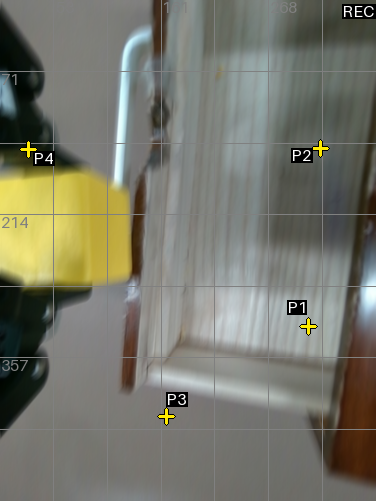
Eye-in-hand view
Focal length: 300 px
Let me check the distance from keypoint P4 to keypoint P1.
21.8 cm
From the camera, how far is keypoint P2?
22.5 cm
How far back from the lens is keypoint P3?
38.7 cm
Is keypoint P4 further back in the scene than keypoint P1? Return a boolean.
False
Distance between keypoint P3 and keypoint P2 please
35.4 cm
